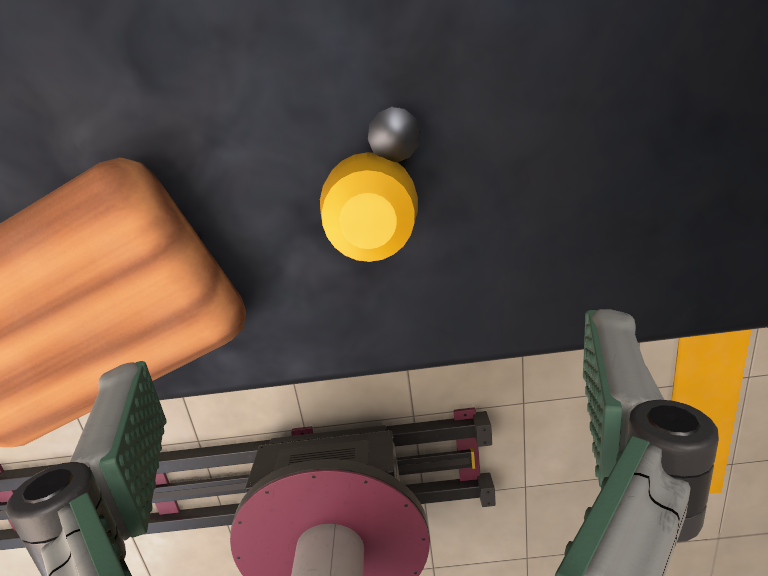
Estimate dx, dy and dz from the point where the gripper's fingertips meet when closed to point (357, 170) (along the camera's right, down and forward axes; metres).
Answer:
(-0.011, -0.099, 0.143)

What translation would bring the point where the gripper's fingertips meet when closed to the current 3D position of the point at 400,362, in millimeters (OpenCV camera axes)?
(20, 38, 251)

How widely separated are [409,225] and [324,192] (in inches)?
2.39

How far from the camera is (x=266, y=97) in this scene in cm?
32.6

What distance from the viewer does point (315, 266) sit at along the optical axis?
0.37 meters

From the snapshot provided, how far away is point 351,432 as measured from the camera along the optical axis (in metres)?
1.27

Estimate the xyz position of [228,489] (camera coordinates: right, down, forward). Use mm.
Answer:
(-442, 573, 1359)

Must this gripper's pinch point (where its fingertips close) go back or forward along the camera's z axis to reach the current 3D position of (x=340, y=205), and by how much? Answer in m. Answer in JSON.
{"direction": "forward", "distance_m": 0.140}

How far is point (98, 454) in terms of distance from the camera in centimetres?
11.1

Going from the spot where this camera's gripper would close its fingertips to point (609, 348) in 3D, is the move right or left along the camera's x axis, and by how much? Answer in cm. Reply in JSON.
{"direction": "right", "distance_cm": 6.5}

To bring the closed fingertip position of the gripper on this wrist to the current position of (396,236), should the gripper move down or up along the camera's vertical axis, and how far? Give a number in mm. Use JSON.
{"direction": "up", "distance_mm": 59}

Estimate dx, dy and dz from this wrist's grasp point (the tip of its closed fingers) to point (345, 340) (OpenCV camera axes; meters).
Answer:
(-0.027, 0.018, 0.242)

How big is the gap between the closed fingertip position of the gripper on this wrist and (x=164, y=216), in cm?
22.8

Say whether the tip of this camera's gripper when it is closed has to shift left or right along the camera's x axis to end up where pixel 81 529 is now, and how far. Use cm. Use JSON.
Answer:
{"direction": "left", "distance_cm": 5.2}

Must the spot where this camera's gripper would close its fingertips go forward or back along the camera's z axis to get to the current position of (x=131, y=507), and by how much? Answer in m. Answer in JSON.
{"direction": "back", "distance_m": 0.041}

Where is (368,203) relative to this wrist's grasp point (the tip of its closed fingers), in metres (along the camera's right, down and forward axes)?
(-0.004, -0.078, 0.138)

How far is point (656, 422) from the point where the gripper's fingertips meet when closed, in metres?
0.09

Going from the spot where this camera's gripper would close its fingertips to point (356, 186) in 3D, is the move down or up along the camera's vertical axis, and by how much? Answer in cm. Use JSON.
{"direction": "up", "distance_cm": 8.8}

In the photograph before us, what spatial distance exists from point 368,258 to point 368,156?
70mm

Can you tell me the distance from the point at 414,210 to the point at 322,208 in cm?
5.9
